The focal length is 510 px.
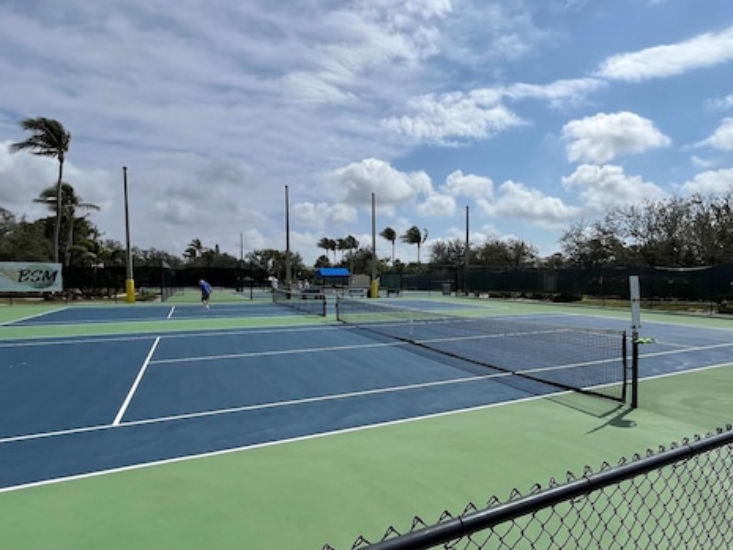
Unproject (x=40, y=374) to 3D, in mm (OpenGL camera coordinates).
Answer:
(-6525, -2036, -10520)

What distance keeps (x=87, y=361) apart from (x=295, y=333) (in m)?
6.40

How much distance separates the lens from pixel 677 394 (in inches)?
320

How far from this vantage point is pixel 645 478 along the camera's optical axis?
479 cm

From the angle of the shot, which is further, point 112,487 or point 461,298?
point 461,298

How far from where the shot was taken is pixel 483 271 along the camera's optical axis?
45.3 m

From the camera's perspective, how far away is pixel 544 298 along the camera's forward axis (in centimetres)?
3702

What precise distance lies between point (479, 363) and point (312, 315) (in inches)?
525

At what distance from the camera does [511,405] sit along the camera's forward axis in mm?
7610

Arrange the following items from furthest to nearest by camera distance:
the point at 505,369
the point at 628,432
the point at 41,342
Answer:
the point at 41,342 > the point at 505,369 > the point at 628,432

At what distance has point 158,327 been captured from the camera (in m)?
18.9

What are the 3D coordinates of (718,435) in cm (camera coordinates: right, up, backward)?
(171, -78, -231)

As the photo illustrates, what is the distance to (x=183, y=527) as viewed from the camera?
13.9 feet

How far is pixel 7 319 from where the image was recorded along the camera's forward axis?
71.7ft

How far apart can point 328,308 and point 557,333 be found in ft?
48.5

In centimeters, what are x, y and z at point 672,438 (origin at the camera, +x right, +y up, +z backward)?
(383, -206, -598)

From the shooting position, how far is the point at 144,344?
14.6 meters

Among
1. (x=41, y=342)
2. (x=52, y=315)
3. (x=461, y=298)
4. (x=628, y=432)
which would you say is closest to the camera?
(x=628, y=432)

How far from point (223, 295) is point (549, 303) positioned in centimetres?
2630

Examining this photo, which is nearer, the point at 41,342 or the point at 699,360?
the point at 699,360

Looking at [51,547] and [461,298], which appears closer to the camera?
[51,547]

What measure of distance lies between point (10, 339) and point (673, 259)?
45.4 m

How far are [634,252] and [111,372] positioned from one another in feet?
154
